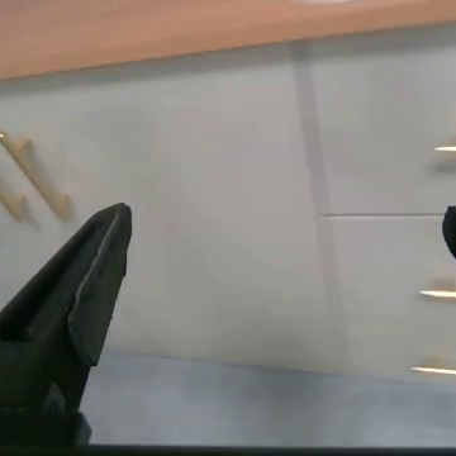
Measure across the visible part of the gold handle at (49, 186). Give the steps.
Physical span ≈ 11.7 cm
Endpoints: (14, 140), (69, 212)
Span in pixels = sqrt((69 - 14)^2 + (212 - 140)^2) = 91 px
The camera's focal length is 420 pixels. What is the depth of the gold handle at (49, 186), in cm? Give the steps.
Depth = focal length * physical span / span in pixels = 420 * 11.7 / 91 = 54.0 cm
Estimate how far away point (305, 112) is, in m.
0.409
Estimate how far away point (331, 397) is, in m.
0.881
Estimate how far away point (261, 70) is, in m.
0.386
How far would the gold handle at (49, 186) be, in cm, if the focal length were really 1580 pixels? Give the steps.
Depth = focal length * physical span / span in pixels = 1580 * 11.7 / 91 = 203.1 cm
